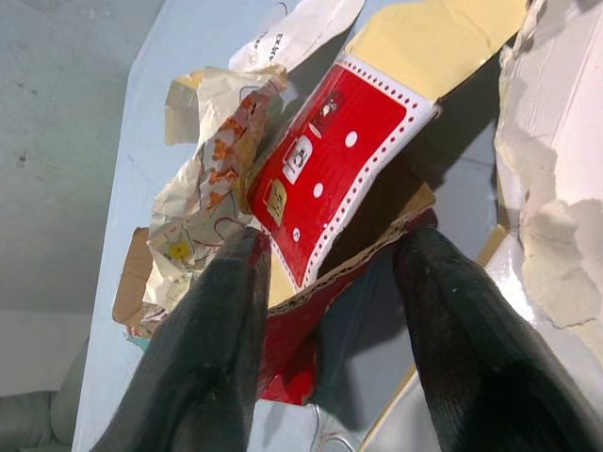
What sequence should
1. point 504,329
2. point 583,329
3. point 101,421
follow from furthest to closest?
1. point 101,421
2. point 583,329
3. point 504,329

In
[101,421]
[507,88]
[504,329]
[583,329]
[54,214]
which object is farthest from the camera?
[54,214]

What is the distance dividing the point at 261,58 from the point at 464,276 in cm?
19.6

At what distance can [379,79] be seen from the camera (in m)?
0.13

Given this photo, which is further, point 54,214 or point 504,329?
point 54,214

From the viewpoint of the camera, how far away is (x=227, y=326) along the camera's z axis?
62 mm

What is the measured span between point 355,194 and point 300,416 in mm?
102

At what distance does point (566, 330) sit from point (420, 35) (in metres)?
0.10

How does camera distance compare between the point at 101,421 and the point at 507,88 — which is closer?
the point at 507,88

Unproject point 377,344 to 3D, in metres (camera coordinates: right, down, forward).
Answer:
(0.028, 0.045, 0.142)

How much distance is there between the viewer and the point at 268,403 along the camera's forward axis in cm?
18.0

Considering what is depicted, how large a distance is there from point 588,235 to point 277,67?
14.6 centimetres

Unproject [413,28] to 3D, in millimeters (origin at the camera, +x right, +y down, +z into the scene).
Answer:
(38, -67, 130)

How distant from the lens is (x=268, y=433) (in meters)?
0.17

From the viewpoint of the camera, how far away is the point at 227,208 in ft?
0.59

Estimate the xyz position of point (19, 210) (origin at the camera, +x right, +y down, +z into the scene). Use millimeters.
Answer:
(-749, -37, 1003)

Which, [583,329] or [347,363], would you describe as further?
[347,363]

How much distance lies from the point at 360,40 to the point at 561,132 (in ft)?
0.26

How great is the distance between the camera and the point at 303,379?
16.1 cm

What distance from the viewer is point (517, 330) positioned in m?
0.06

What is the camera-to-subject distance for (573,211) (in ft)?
0.30

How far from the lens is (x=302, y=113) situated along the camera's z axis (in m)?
0.17
